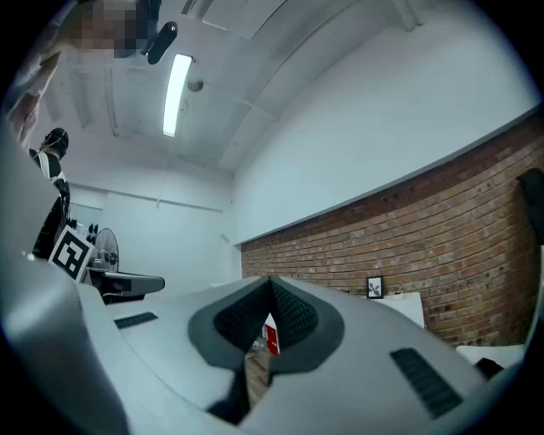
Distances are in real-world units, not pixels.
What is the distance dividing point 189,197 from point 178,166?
74.1 cm

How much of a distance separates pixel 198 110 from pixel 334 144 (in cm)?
200.9

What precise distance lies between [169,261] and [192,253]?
394mm

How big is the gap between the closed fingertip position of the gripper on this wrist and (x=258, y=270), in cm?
184.1

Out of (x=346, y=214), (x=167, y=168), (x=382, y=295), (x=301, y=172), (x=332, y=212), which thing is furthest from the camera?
(x=167, y=168)

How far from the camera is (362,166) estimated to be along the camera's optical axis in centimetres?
73.0

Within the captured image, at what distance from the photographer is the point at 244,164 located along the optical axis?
250.2cm

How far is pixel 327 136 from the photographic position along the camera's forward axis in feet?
3.212

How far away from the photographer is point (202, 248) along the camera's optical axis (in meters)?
2.025

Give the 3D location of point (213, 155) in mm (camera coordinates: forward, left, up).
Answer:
(2410, 1260, 1255)

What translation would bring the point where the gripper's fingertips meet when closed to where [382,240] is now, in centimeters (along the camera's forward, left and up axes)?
(57.3, -72.5, -11.0)

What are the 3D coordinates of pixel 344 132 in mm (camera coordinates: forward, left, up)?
(846, -575, 673)

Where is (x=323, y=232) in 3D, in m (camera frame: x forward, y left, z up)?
(1.067, -0.436, -0.150)

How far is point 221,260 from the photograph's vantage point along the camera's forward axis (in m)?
2.148

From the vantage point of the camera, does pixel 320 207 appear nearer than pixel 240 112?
Yes

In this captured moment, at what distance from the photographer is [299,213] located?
114.2 centimetres

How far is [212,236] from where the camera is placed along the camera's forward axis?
2204mm

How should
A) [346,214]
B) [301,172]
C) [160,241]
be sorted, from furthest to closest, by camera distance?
[160,241] → [301,172] → [346,214]

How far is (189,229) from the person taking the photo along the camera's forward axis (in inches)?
78.65

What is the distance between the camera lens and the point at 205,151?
226.8 cm

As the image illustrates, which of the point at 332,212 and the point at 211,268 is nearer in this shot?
the point at 332,212

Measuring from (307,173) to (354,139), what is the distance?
1.603ft

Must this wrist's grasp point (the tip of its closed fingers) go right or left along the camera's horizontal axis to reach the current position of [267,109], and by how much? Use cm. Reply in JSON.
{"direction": "left", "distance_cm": 8.3}

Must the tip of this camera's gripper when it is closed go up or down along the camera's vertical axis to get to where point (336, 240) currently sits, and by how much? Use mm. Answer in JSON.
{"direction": "down", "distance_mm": 154}

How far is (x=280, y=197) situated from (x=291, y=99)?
146.1 cm

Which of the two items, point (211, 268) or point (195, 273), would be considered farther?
point (211, 268)

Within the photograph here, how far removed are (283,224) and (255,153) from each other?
5.089ft
